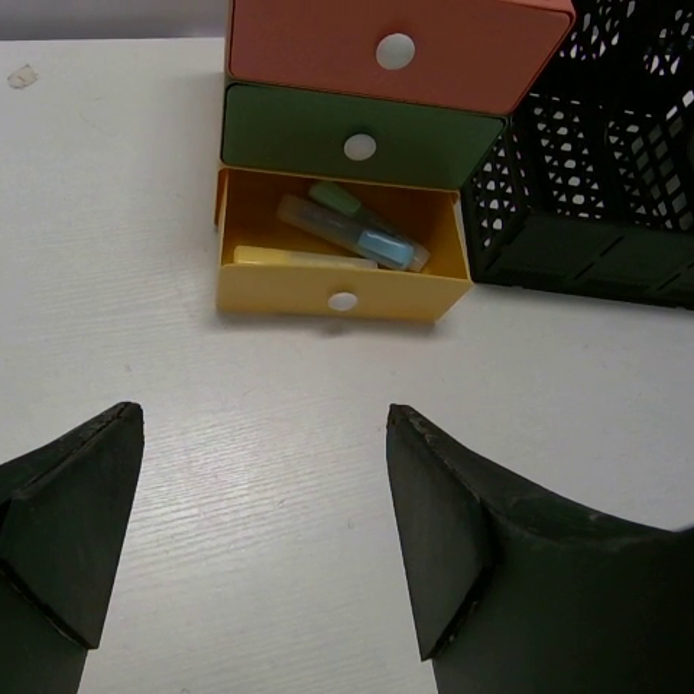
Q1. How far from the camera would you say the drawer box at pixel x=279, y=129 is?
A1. Approximately 376 mm

